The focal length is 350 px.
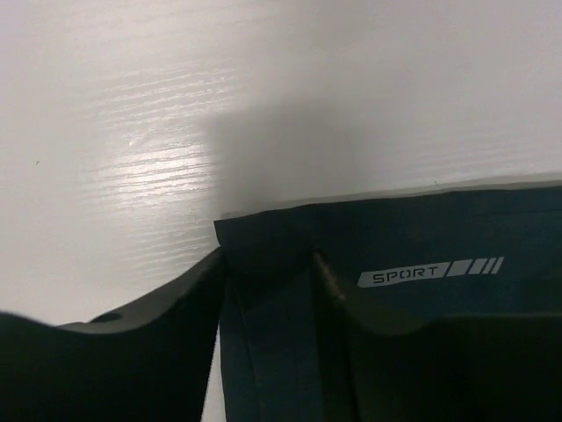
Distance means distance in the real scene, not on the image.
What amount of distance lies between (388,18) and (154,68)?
90mm

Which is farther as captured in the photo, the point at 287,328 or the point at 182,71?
the point at 287,328

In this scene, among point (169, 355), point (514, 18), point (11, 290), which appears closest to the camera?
point (169, 355)

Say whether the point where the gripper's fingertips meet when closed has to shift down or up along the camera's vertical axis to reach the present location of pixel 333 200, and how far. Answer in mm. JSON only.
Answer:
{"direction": "up", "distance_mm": 22}

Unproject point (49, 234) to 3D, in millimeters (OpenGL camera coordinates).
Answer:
(-101, -9, -149)

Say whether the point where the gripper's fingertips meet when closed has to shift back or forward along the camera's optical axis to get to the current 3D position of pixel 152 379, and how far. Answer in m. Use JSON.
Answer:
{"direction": "back", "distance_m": 0.085}

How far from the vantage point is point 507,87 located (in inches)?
5.35

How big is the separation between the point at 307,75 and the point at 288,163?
0.115ft

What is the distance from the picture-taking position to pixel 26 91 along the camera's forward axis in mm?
132

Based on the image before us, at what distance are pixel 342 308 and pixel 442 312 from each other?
3.69 inches

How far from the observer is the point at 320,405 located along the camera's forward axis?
0.308ft

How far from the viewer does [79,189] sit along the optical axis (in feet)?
0.472

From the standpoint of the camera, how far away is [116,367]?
5.3 centimetres

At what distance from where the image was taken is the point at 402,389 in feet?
0.140

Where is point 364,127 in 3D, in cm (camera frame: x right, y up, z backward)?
(3.4, 3.5, -13.9)

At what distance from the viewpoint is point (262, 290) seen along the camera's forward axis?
147 mm

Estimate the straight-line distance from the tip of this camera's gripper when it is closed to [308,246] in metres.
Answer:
0.019

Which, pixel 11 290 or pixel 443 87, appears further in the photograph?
pixel 11 290

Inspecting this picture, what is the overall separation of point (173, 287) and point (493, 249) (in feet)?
0.426

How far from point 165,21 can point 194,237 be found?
8.5 cm

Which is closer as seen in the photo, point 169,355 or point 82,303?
point 169,355

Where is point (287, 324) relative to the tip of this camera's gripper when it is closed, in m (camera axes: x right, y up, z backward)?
(0.009, -0.032, -0.003)

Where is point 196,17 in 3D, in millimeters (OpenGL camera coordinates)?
(-31, 73, -126)

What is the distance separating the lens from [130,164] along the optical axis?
141 millimetres

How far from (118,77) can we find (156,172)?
0.127 ft

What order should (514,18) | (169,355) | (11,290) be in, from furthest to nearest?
(11,290)
(514,18)
(169,355)

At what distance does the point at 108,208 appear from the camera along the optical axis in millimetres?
147
